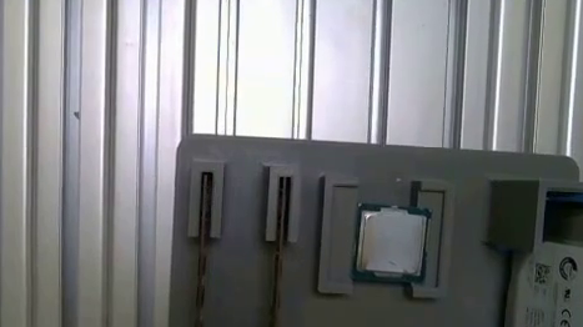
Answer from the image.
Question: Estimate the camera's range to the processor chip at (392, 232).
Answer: 23.6 cm

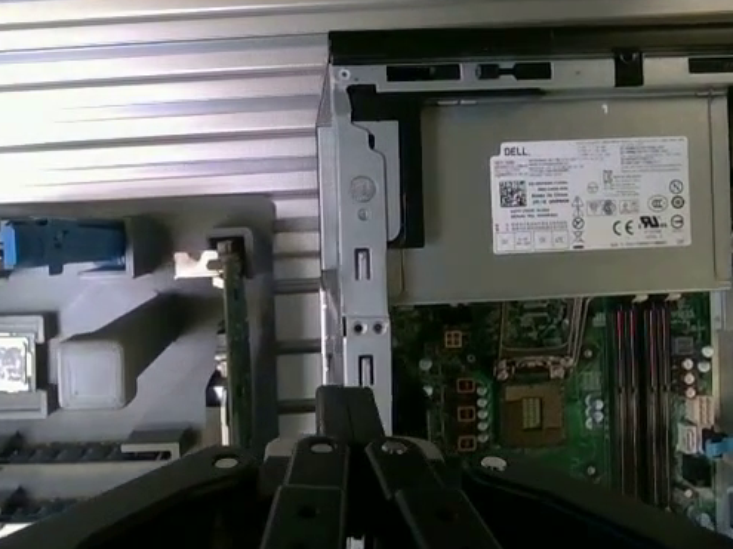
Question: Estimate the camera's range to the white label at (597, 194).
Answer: 22.4 cm

